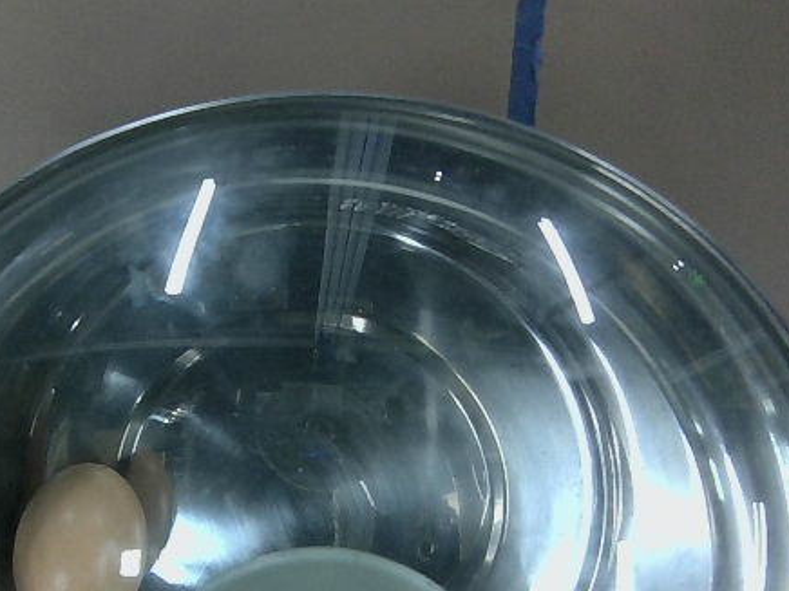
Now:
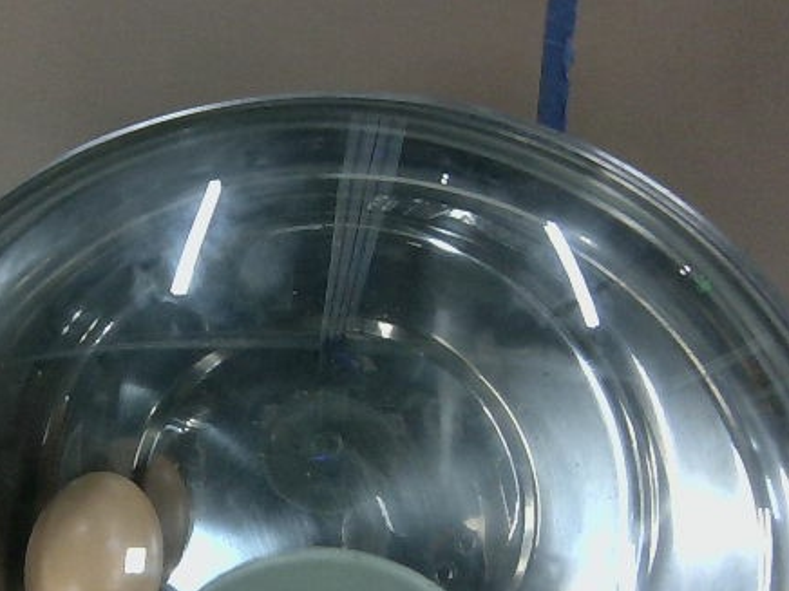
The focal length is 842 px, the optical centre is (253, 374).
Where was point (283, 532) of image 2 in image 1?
[263, 520]
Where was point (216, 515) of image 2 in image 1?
[199, 504]
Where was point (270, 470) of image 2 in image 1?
[251, 461]
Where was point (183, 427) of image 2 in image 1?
[168, 417]
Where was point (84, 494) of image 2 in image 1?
[70, 485]
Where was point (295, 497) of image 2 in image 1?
[277, 487]
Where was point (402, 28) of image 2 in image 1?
[377, 30]
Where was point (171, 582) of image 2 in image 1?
[155, 570]
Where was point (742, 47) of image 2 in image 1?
[705, 49]
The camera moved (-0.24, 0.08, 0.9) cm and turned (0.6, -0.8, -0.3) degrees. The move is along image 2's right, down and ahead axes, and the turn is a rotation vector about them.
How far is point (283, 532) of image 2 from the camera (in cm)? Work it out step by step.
Same point in image 1: (263, 520)
Lens distortion: small
Without the rotation = (263, 520) rotated by (-0.6, 0.8, 0.3) degrees = (274, 529)
Disparity in x = 274 - 283 = -9 px, too small to triangulate
Estimated depth ≈ 28.5 cm
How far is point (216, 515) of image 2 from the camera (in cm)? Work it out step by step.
Same point in image 1: (199, 504)
Lens distortion: small
Without the rotation = (199, 504) rotated by (-0.6, 0.8, 0.3) degrees = (210, 513)
Disparity in x = 210 - 216 = -6 px, too small to triangulate
Estimated depth ≈ 28.5 cm
